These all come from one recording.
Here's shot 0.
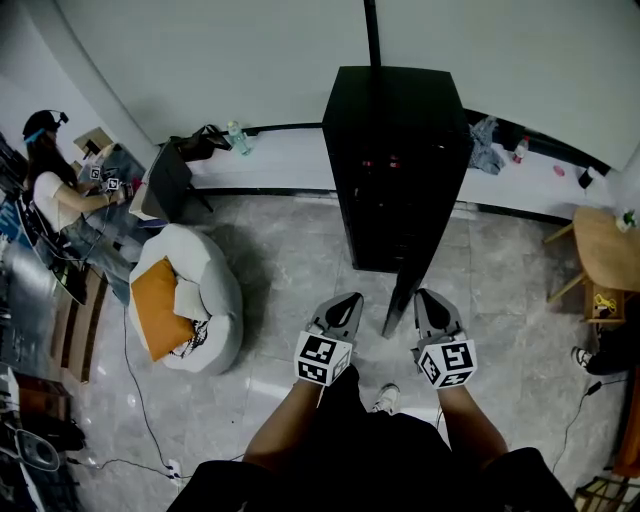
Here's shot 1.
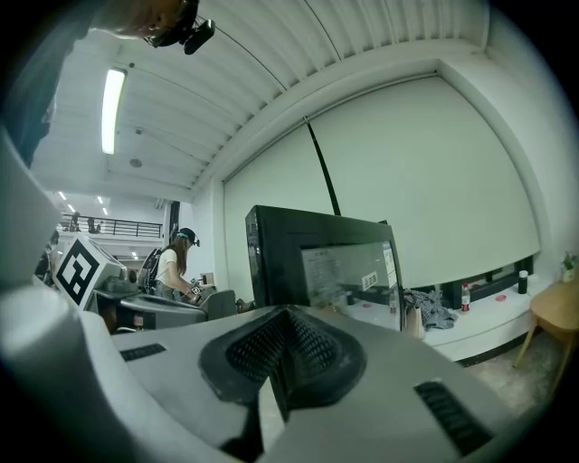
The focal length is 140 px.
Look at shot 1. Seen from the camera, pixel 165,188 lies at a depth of 2.2 m.
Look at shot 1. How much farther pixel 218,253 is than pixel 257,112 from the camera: 0.5 m.
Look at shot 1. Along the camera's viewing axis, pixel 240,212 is 1.9 m out.
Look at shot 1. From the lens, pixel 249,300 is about 1.7 m away.
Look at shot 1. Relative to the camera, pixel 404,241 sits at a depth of 0.8 m.
